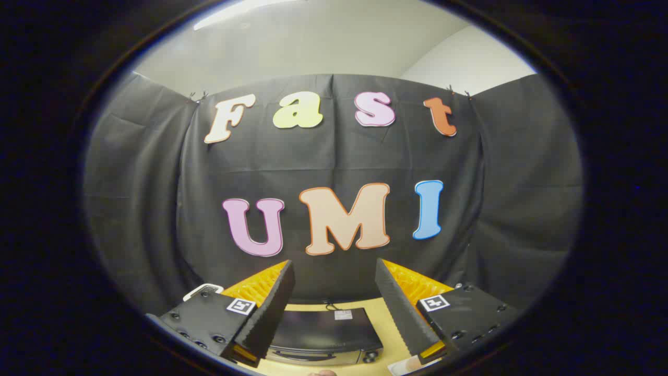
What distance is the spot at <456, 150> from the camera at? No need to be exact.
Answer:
73cm
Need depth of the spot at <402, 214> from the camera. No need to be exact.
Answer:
68cm
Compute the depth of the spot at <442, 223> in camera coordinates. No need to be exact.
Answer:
71cm
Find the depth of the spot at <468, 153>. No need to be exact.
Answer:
74cm
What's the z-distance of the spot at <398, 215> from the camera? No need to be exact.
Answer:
68cm
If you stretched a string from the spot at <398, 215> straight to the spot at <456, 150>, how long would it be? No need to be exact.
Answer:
54cm
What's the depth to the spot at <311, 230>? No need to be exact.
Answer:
65cm
